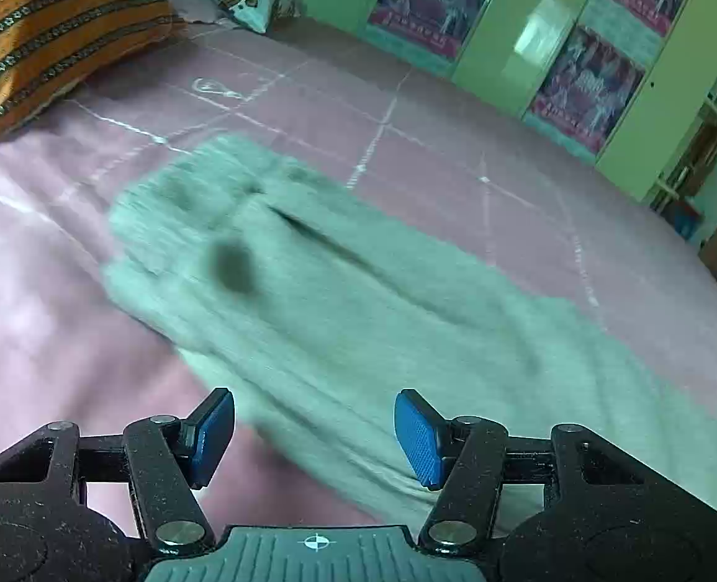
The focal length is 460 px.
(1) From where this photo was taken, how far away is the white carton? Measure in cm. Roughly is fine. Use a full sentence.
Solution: I don't see the white carton anywhere in the frame.
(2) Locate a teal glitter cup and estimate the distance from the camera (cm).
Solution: I'd need a view that shows the teal glitter cup, and this one doesn't.
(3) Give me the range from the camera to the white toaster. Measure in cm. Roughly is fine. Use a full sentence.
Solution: This image doesn't seem to have a white toaster in it.
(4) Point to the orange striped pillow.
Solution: (1, 26)
